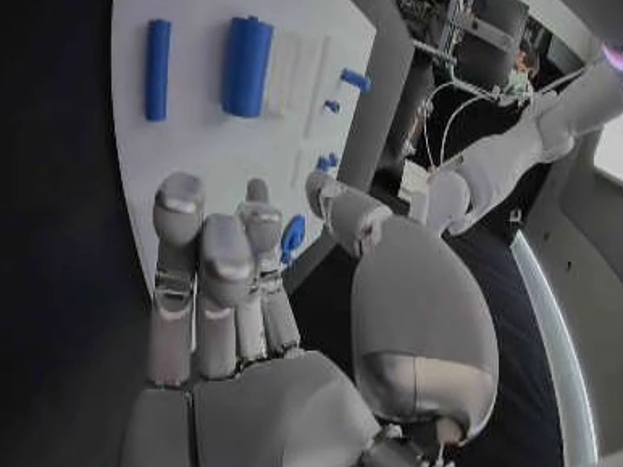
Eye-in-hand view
Input: Tell me how long the cylinders at 246,65 is, end to end. Answer in cm. Reply in plain English.
Output: Roughly 5.7 cm at its longest.
Input: Give me the depth of the cylinders at 246,65. Answer in cm. Reply in plain English.
Output: Roughly 12.8 cm.
